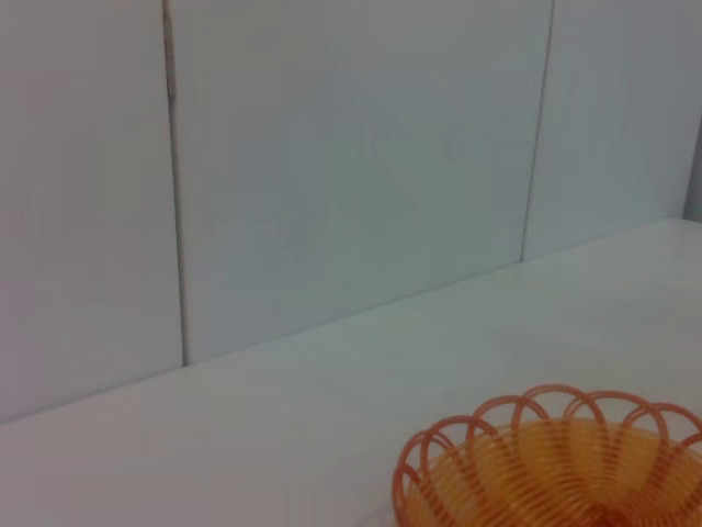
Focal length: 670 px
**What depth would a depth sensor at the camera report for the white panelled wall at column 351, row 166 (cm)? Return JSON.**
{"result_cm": 51.0}

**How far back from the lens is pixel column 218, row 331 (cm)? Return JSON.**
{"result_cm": 47.6}

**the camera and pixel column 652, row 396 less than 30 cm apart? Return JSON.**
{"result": false}

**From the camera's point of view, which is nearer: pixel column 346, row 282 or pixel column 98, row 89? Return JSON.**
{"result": "pixel column 98, row 89"}

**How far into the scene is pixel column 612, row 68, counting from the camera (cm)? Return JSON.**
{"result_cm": 70.9}

